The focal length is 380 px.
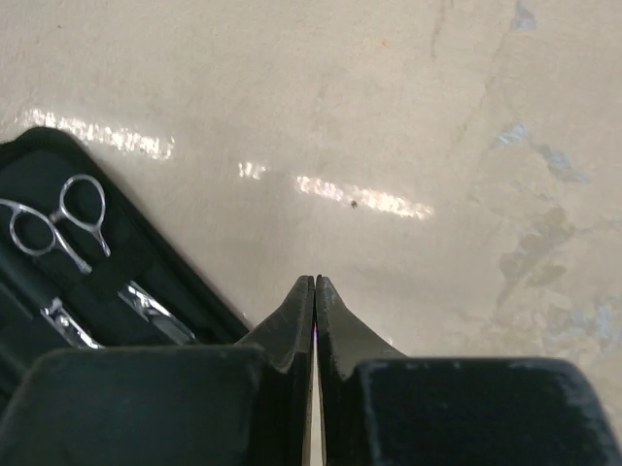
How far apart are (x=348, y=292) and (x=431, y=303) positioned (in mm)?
55

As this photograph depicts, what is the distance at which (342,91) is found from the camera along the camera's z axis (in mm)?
223

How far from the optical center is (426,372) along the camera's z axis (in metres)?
0.03

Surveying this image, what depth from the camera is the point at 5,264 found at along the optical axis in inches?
7.92

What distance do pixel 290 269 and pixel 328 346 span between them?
151mm

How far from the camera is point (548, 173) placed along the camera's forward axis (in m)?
0.25

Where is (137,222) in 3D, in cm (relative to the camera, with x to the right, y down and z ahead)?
(-9.9, -0.9, 20.8)

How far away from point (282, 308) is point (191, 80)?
16.1cm

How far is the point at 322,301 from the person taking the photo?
11.4 centimetres

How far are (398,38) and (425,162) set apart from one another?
0.244ft

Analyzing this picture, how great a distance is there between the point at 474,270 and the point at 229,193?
0.16 meters

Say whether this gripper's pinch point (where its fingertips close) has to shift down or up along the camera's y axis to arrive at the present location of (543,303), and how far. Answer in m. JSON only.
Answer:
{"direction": "down", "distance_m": 0.026}

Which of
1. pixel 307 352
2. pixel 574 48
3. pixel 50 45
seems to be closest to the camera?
pixel 307 352

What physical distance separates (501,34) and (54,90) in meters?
0.26

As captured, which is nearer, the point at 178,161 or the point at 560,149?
the point at 178,161

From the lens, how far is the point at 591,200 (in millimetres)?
252

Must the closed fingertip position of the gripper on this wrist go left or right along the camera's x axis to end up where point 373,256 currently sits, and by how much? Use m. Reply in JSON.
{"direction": "right", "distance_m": 0.035}

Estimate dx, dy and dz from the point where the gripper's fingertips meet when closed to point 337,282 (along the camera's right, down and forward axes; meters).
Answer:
(0.013, 0.009, 0.087)

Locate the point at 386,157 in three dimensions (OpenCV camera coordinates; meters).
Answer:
(0.041, -0.049, 0.231)

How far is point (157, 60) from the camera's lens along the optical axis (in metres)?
0.21

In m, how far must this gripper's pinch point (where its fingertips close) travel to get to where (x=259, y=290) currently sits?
0.09

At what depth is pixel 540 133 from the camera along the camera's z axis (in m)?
0.24

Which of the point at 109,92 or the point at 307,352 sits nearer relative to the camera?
the point at 307,352

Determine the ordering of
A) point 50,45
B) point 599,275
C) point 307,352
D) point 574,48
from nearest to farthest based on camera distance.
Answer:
1. point 307,352
2. point 50,45
3. point 574,48
4. point 599,275

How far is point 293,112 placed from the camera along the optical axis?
0.724ft

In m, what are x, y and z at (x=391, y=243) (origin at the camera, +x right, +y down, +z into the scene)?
(0.045, 0.003, 0.238)

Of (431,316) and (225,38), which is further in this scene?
(431,316)
